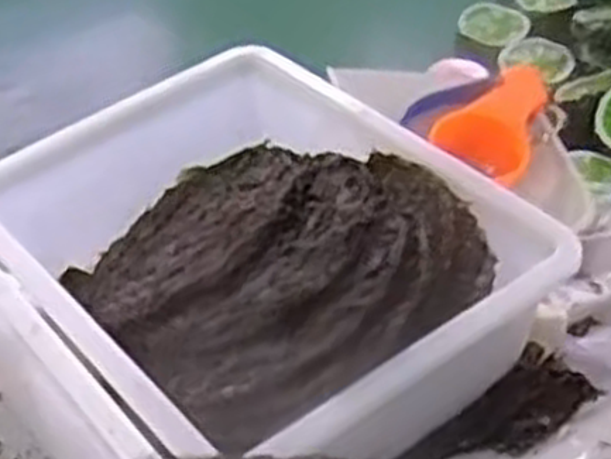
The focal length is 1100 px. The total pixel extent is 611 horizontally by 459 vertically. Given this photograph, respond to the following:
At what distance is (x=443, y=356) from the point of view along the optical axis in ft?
2.12

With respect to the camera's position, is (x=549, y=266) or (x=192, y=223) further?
(x=192, y=223)

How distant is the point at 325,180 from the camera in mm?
759

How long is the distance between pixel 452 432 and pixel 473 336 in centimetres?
9.9

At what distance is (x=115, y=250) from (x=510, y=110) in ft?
1.15

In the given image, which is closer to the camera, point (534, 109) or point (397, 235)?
point (397, 235)

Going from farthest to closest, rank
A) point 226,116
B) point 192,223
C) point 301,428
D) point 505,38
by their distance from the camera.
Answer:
point 505,38
point 226,116
point 192,223
point 301,428

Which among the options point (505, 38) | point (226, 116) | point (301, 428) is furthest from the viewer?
point (505, 38)

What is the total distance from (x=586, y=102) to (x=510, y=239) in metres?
1.85

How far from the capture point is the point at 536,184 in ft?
2.94

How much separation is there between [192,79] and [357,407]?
15.09 inches

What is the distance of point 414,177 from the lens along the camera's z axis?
2.530 feet

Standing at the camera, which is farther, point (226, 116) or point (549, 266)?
point (226, 116)

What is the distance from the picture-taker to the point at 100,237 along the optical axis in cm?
88.1

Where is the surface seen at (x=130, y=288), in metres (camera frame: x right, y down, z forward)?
(-0.121, 0.041, 0.755)

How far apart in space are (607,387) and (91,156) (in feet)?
1.39

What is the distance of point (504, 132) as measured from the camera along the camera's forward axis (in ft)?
3.02

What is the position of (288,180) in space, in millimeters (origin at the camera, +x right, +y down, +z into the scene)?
(-12, -35, 775)

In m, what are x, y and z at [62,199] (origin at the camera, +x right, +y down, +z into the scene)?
(-0.191, -0.023, 0.857)

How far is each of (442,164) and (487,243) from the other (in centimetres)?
8.4

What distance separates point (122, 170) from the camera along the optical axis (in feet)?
2.88

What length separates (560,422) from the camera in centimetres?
72.5

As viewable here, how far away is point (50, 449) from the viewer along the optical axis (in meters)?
0.75
